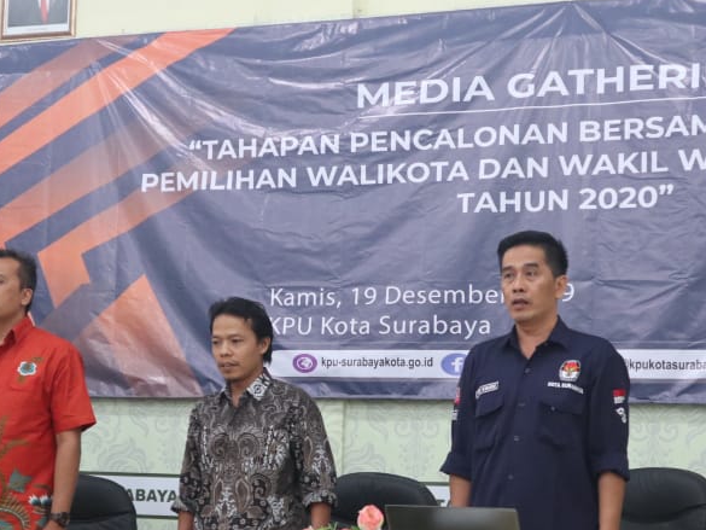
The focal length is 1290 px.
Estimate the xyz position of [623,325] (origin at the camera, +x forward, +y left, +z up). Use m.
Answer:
(4.06, -0.85, -0.19)

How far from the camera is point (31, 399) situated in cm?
341

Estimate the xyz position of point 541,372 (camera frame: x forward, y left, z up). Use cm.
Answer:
(299, -44, -25)

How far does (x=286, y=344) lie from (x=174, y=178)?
73 centimetres

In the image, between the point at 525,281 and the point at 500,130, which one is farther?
the point at 500,130

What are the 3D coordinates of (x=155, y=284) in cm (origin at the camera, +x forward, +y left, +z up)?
(452, 70, -7)

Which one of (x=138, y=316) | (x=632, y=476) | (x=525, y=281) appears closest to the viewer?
(x=525, y=281)

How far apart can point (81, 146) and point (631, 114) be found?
195 cm

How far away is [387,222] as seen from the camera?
4334mm

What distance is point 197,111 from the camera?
15.1ft

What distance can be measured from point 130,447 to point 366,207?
121 centimetres

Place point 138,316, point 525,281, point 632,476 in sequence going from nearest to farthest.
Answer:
point 525,281 → point 632,476 → point 138,316

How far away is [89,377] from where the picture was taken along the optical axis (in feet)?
15.1

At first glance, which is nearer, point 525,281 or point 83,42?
point 525,281

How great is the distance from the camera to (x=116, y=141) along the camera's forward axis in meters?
4.65

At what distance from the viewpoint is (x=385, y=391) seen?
4279 millimetres

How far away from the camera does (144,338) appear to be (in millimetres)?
4527

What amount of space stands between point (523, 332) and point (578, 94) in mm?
1380

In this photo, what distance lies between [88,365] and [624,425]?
7.43ft

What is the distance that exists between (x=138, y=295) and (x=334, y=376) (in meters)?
0.77

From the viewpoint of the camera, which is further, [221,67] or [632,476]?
[221,67]

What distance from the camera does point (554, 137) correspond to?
4.21m

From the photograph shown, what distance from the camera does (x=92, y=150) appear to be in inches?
184
